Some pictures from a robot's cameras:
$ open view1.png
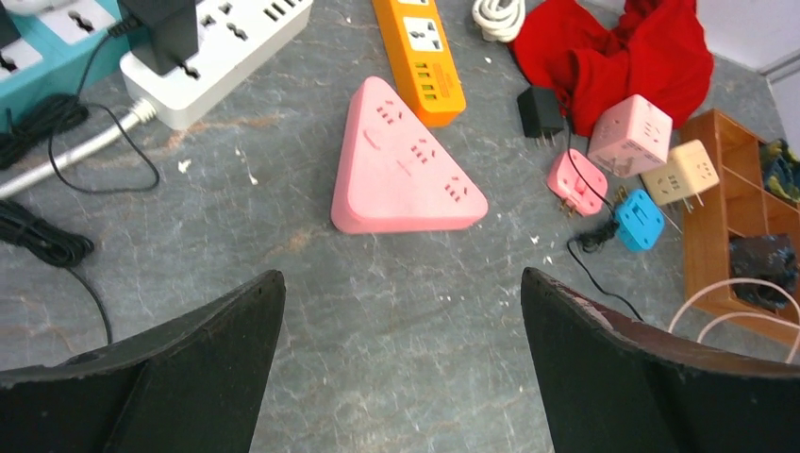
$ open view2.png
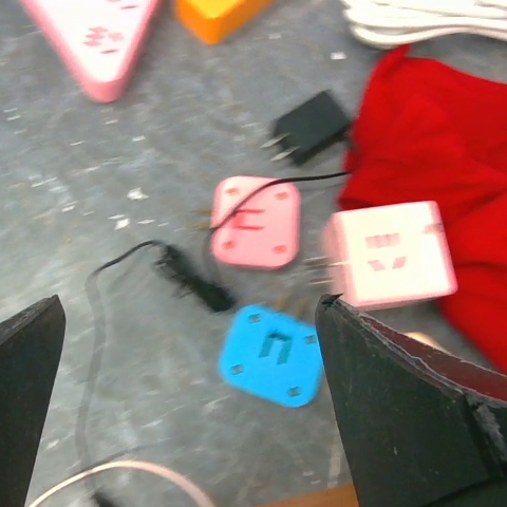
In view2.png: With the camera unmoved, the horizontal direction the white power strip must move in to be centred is left.
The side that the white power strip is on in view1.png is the left.
